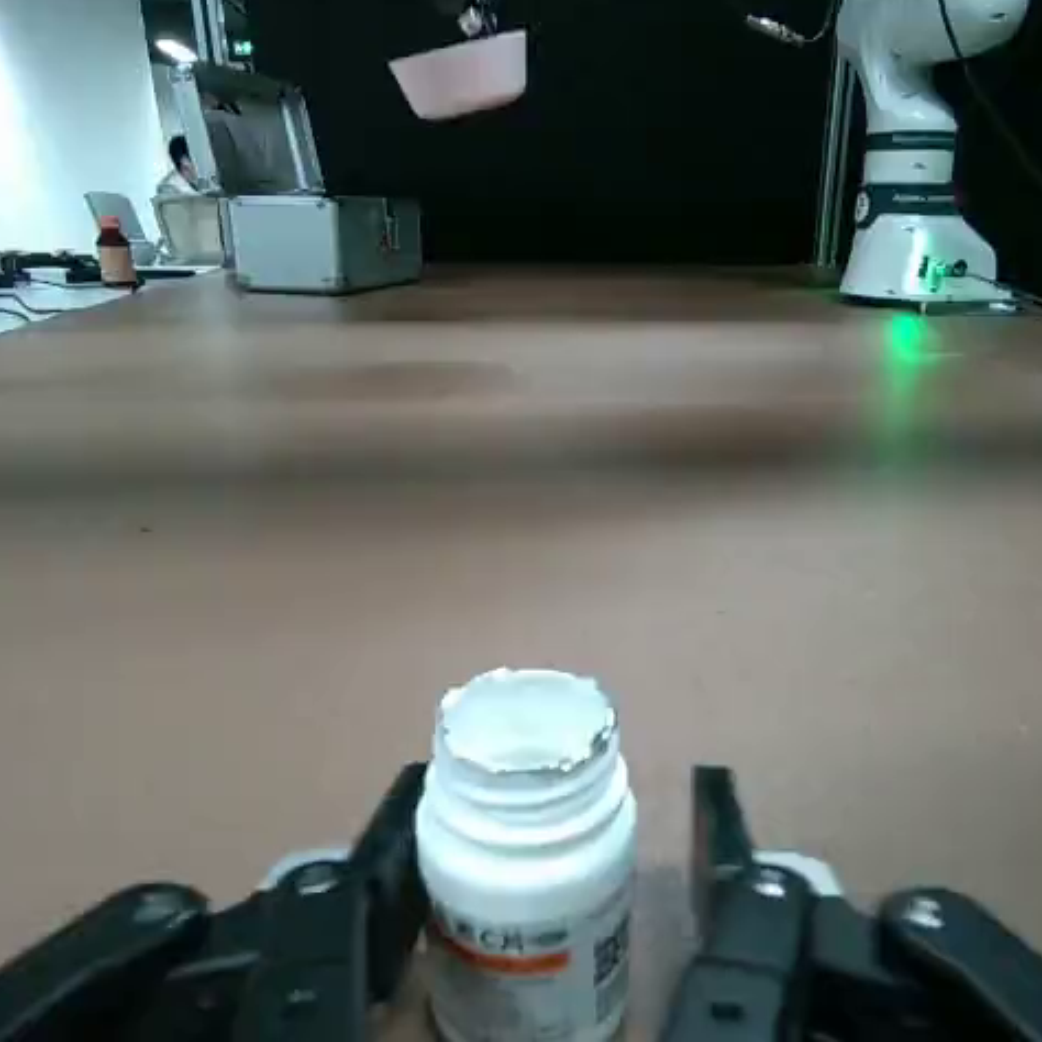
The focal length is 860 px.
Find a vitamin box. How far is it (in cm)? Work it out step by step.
Position in the image: (524, 856)
Edges: (418, 855), (634, 855)
Apparent size = 634 - 418 = 216 px
Physical size: about 3.0 cm
Depth = focal length * physical size / apparent size = 860 * 3.0 / 216 = 11.9 cm
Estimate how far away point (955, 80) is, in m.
1.07
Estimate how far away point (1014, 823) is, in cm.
18.5
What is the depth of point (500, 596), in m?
0.29
